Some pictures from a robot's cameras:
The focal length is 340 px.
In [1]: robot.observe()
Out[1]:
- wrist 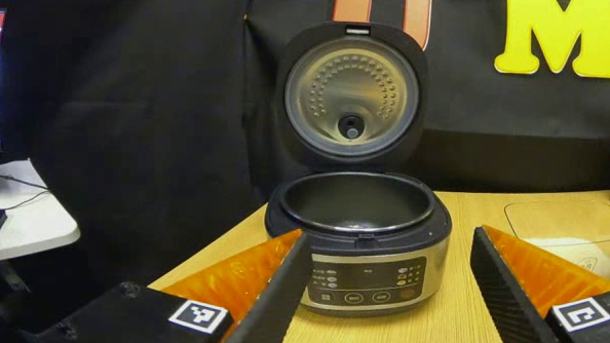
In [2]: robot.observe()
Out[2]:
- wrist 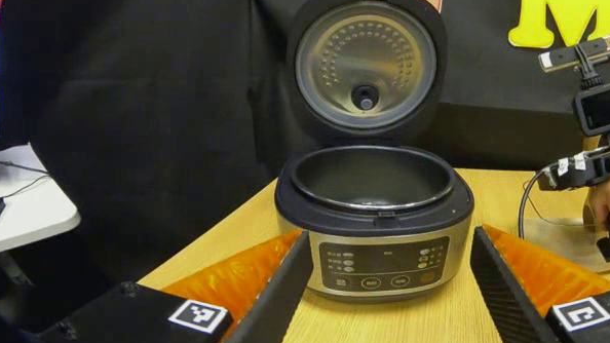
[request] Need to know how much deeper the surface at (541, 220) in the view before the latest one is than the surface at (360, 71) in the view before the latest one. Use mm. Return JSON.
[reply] {"value_mm": 119}
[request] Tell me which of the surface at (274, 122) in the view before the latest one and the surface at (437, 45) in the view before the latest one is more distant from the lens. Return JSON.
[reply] {"value": "surface at (274, 122) in the view before the latest one"}
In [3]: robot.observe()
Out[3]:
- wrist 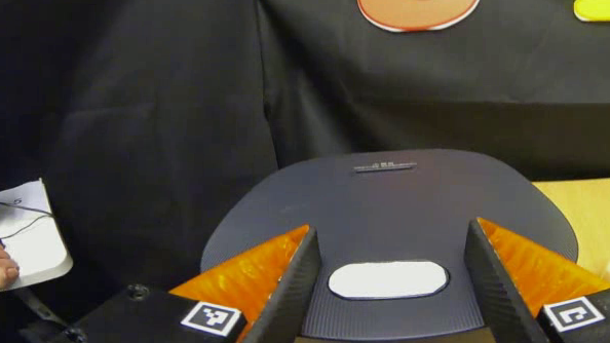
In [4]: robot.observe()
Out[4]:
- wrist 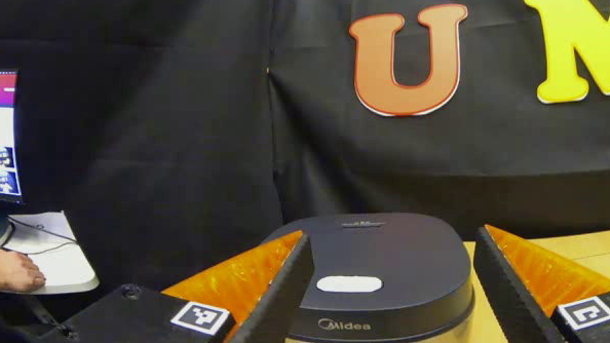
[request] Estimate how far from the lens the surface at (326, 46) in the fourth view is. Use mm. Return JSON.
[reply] {"value_mm": 815}
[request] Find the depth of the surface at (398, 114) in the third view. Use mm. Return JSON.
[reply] {"value_mm": 612}
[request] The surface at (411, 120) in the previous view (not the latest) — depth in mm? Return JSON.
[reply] {"value_mm": 603}
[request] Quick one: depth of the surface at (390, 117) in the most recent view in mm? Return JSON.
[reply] {"value_mm": 719}
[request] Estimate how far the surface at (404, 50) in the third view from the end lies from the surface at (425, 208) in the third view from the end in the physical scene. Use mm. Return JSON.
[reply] {"value_mm": 240}
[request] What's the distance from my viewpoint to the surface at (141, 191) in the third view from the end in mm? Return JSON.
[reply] {"value_mm": 865}
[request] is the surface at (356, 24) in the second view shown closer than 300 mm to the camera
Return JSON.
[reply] {"value": false}
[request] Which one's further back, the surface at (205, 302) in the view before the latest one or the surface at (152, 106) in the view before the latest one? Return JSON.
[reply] {"value": "surface at (152, 106) in the view before the latest one"}
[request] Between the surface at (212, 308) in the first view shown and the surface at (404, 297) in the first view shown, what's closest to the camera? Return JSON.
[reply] {"value": "surface at (212, 308) in the first view shown"}
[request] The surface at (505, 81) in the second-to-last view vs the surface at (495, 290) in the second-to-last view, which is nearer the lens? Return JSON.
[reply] {"value": "surface at (495, 290) in the second-to-last view"}
